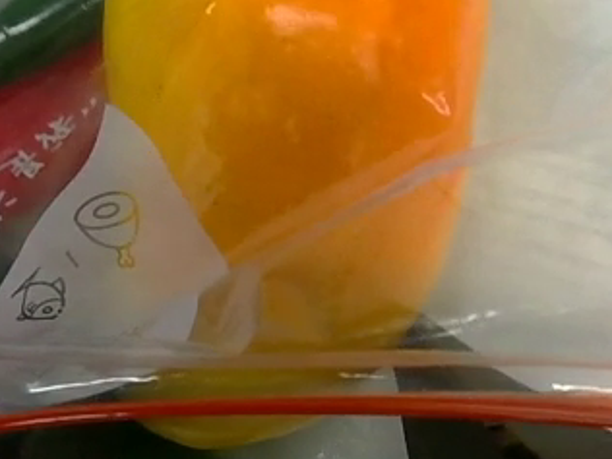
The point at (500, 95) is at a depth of 14 cm.
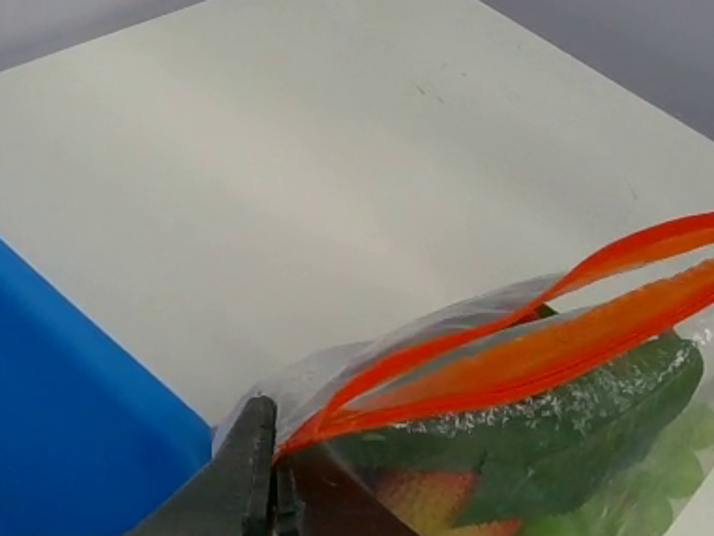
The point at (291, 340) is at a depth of 44 cm.
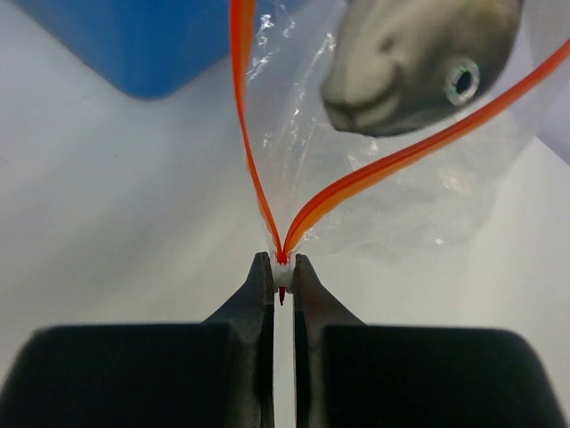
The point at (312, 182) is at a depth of 28 cm.
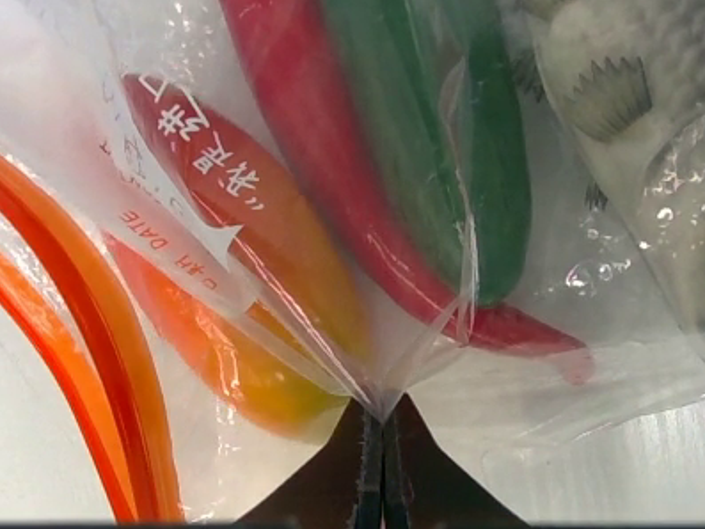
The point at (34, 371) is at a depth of 25 cm.
